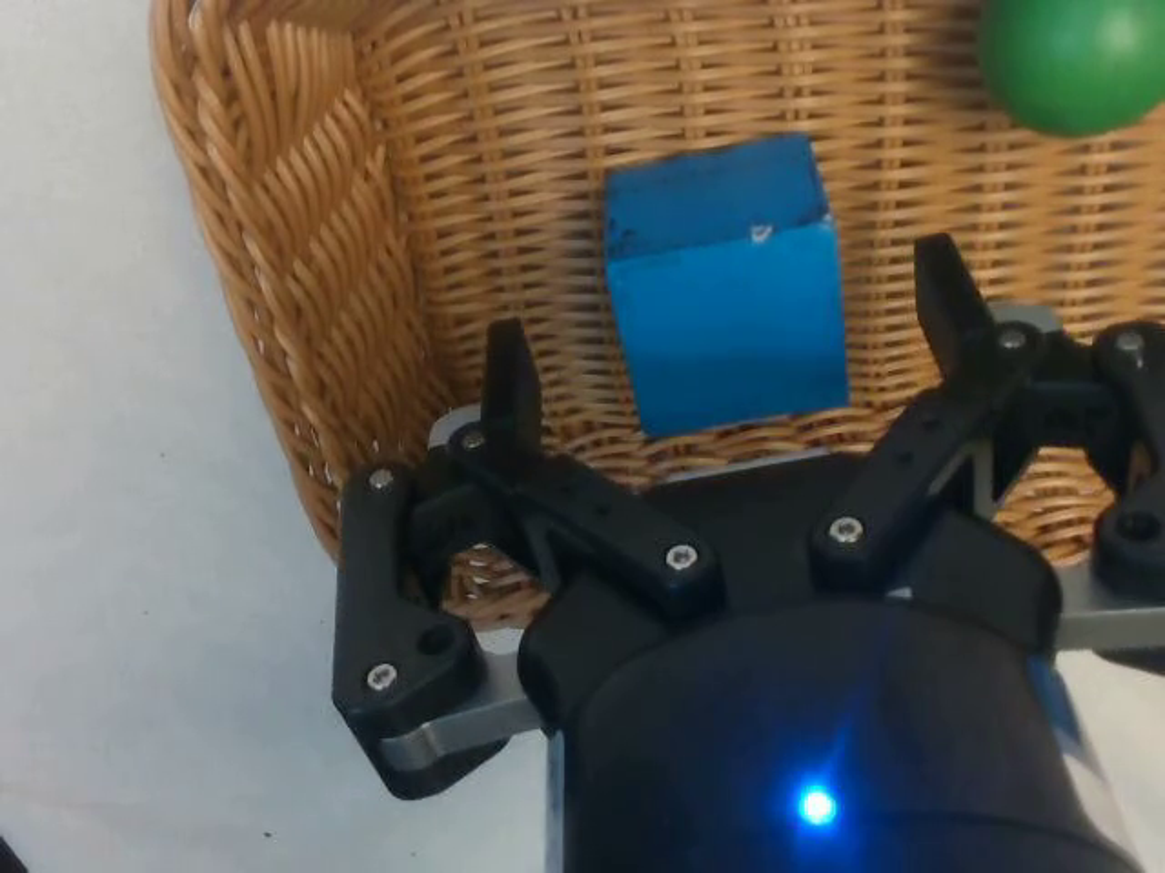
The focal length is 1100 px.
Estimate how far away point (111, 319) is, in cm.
32.9
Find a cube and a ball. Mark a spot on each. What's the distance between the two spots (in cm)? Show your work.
Cube: pixel (727, 280), depth ≈ 22.7 cm
Ball: pixel (1074, 55), depth ≈ 22.3 cm
Gap across the image ≈ 8.2 cm
Depth gap = 22.7 - 22.3 = 0.4 cm
Straight-line distance = √(gap across the image² + depth gap²) = √(8.2² + 0.4²) = 8.2 cm
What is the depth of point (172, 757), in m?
0.461
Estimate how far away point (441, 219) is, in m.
0.290
